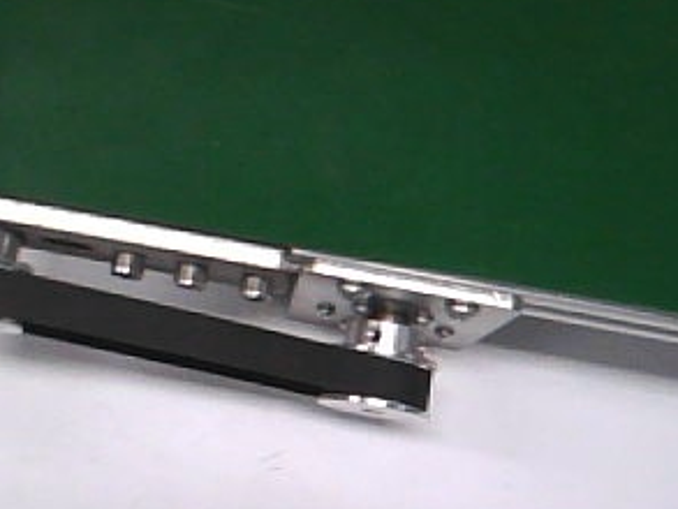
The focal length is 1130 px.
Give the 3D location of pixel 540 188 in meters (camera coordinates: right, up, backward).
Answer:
(0.044, 0.014, -0.248)

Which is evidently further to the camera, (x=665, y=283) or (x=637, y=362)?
(x=637, y=362)

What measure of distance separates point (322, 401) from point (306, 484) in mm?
36

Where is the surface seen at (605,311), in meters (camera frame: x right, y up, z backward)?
(0.058, -0.012, -0.246)

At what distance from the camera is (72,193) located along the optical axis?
0.786 feet

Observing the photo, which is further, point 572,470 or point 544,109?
point 572,470

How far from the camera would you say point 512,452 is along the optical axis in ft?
1.003

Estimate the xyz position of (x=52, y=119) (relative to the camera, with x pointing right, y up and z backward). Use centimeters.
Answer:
(-6.1, 2.9, -24.3)

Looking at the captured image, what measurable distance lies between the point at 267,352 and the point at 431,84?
0.228 ft

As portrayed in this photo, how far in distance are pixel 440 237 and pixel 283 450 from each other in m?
0.088

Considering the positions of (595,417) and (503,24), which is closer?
(503,24)

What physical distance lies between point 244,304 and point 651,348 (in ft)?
0.350

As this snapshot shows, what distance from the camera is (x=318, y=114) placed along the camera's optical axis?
248mm

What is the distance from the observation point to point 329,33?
0.252m

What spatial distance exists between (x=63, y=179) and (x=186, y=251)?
3.0cm

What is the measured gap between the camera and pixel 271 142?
0.246m

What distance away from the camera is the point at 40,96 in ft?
0.799

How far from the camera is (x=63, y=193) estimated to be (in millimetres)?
239

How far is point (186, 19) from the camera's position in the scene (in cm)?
25.0

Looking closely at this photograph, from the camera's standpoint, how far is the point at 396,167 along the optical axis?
0.809 ft

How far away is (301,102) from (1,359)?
11.5cm
